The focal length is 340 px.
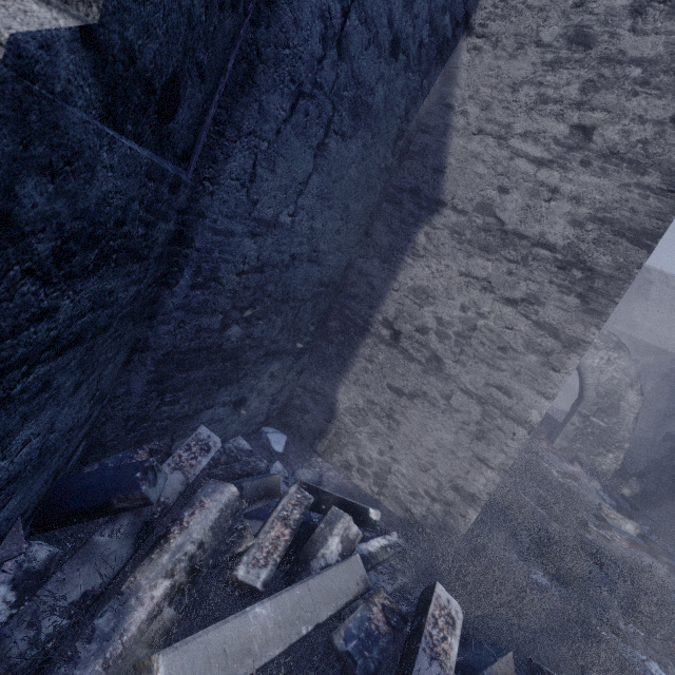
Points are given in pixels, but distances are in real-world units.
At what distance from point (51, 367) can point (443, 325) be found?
3277 millimetres

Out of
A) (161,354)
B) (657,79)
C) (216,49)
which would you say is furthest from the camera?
(657,79)

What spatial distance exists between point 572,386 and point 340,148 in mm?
28430

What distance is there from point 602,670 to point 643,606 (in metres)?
1.83

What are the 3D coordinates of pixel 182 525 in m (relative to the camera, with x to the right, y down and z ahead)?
(-0.87, 1.06, 1.90)

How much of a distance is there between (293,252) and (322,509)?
7.65 ft

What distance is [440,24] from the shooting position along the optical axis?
3080 mm

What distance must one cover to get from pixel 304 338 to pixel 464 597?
2.72 m

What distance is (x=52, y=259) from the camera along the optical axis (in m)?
0.86

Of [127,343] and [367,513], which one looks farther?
[367,513]

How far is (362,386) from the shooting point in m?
3.99

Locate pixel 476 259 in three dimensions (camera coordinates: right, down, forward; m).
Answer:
(1.44, -0.80, 3.49)

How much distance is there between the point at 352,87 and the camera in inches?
99.2

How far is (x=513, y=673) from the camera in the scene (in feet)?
7.55

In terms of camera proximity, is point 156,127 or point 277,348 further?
point 277,348

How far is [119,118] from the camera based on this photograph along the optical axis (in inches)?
36.6

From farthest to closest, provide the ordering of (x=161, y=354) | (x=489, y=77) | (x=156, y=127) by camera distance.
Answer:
(x=489, y=77)
(x=161, y=354)
(x=156, y=127)

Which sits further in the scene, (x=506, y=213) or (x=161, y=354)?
(x=506, y=213)

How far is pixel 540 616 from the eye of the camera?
2.91 m

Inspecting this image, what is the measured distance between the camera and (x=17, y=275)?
0.76 m

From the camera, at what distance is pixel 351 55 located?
7.71 feet

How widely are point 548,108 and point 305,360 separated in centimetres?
359

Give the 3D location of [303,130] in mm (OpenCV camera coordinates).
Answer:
(-235, -1420, 2312)
